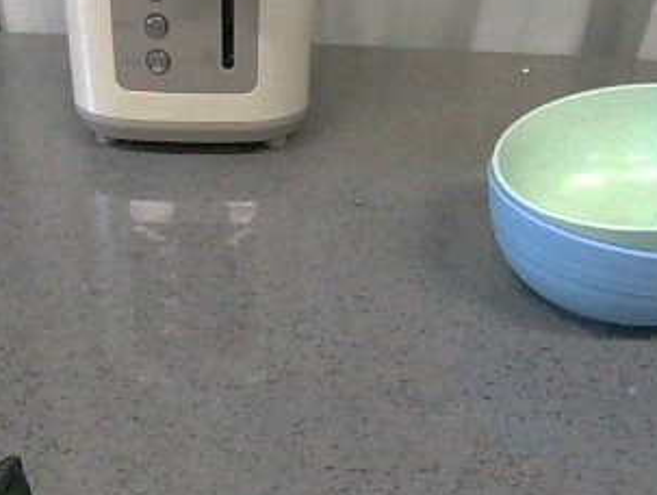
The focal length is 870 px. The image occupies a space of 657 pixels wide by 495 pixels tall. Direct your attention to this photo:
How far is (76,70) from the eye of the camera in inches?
20.78

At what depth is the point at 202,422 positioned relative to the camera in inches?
12.92

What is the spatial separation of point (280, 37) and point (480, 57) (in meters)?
0.315

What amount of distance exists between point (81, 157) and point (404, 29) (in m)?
0.358

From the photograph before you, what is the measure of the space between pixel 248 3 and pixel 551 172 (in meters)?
0.194

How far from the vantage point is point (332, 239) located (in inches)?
18.30

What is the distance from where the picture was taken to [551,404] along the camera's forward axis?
1.148 ft

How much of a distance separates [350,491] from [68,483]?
99mm

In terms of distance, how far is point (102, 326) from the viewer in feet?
1.250

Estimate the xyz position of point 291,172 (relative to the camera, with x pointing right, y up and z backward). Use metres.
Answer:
(-0.023, 0.045, -0.537)

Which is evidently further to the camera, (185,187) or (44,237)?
(185,187)

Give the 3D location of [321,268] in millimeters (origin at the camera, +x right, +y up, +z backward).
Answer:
(-4, -11, -436)

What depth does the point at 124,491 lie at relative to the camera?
0.961 feet

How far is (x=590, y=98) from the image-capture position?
44.6 cm

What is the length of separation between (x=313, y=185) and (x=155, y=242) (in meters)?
0.112

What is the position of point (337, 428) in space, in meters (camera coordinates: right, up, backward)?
(0.003, -0.070, -0.329)

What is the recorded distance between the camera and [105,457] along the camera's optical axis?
1.010 ft

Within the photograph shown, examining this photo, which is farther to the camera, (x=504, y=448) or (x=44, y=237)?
(x=44, y=237)

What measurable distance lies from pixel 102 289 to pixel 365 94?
0.332 m

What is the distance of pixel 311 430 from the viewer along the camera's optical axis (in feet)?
1.076

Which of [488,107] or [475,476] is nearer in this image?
[475,476]

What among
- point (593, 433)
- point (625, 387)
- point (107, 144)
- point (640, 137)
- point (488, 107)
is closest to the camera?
point (593, 433)

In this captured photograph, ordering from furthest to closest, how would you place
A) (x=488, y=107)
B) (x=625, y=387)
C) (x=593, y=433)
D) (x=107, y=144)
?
(x=488, y=107), (x=107, y=144), (x=625, y=387), (x=593, y=433)
